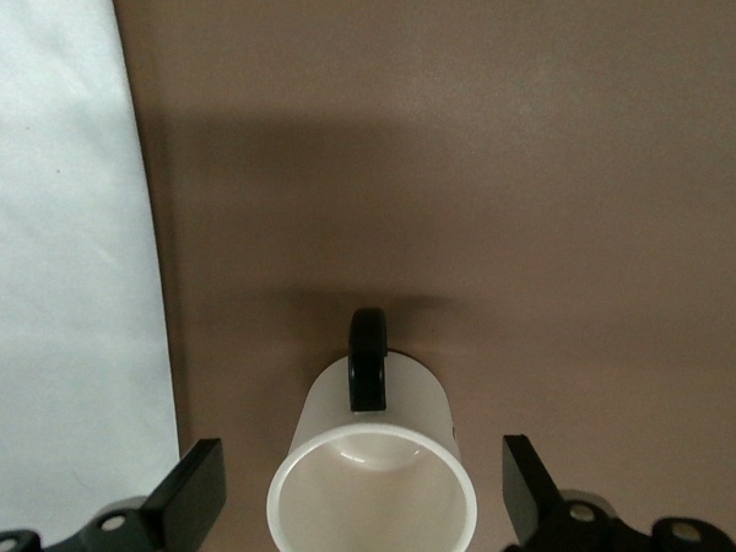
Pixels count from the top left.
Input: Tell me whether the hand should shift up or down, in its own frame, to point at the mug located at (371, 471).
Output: down
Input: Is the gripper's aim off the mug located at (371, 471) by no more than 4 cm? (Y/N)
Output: N
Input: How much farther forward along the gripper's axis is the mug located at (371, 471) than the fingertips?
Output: 13.1 cm
